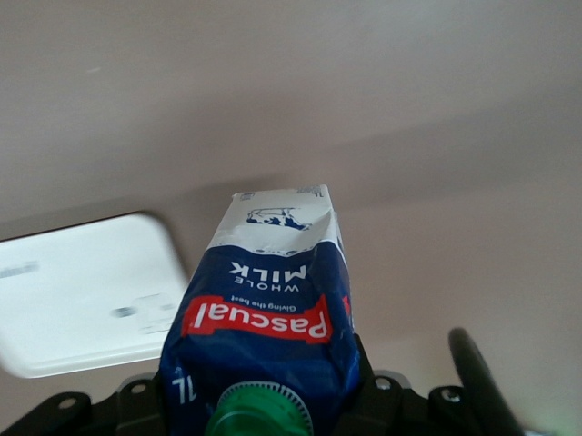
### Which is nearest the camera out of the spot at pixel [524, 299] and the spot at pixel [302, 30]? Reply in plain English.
Of the two, the spot at pixel [524, 299] and the spot at pixel [302, 30], the one nearest the camera is the spot at pixel [302, 30].

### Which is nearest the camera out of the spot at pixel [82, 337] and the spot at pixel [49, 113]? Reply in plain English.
Of the two, the spot at pixel [82, 337] and the spot at pixel [49, 113], the one nearest the camera is the spot at pixel [49, 113].

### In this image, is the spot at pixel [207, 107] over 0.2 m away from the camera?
Yes

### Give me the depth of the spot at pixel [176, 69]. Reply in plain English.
The camera is separated from the spot at pixel [176, 69] by 0.366 m.

